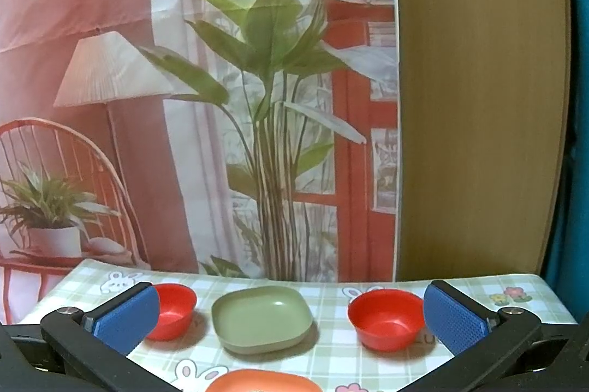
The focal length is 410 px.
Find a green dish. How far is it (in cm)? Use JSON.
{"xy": [269, 318], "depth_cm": 62.7}
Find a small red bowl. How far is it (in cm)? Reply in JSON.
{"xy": [178, 299], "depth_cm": 62.6}
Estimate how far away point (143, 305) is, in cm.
11.3
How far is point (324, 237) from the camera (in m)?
0.747
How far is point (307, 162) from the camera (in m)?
0.696
